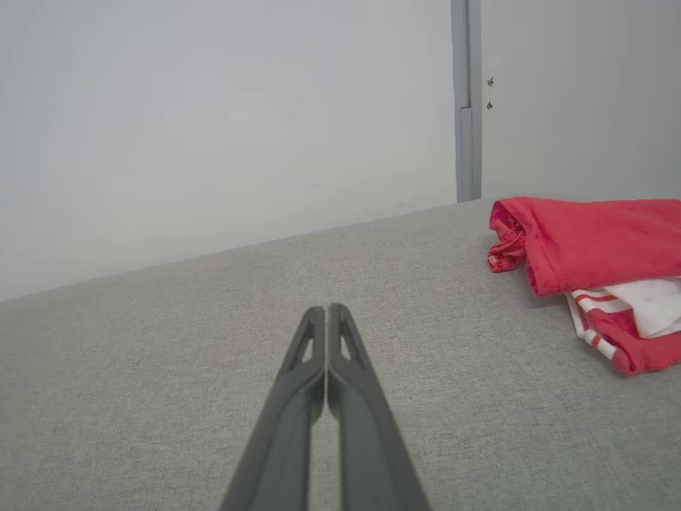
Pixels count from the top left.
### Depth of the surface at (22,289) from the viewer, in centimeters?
66.8

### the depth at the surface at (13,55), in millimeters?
508

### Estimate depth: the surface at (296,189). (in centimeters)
64.4

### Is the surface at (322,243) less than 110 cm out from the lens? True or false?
true

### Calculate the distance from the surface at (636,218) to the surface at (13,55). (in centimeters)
80.8

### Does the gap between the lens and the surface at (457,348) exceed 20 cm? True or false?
true

